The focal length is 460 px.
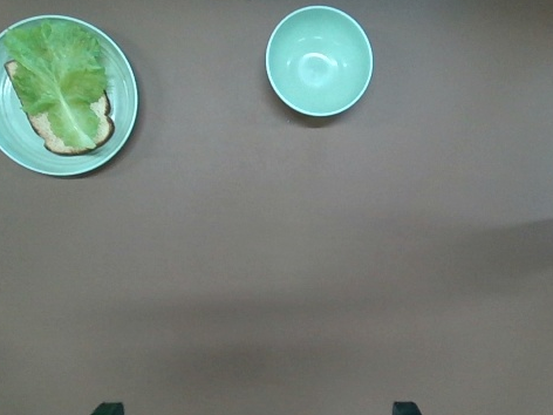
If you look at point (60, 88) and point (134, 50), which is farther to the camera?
point (134, 50)

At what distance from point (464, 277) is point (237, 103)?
40.7 centimetres

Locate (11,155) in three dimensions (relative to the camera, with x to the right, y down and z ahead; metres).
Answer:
(-0.341, -0.066, 0.595)

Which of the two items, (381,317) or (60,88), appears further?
(381,317)

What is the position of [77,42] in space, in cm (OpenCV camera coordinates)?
(-24.9, -20.6, 59.0)

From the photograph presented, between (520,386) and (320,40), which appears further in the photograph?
(520,386)

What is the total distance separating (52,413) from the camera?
24.63 inches

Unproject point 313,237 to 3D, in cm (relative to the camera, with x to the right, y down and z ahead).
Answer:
(5.2, 4.3, 63.7)

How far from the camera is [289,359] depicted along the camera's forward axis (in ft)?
2.098

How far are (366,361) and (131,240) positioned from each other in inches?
14.76

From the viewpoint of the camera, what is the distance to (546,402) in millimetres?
659

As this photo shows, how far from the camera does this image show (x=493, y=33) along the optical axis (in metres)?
0.644

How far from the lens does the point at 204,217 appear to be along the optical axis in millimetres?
630

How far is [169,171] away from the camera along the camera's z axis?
2.056ft

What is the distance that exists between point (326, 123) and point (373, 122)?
0.066m

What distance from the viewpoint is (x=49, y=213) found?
24.43 inches

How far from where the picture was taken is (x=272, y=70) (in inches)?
23.54

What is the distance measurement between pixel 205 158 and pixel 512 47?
459 millimetres

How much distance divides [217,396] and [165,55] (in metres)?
0.478

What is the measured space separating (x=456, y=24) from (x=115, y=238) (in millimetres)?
557

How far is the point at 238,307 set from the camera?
0.635m
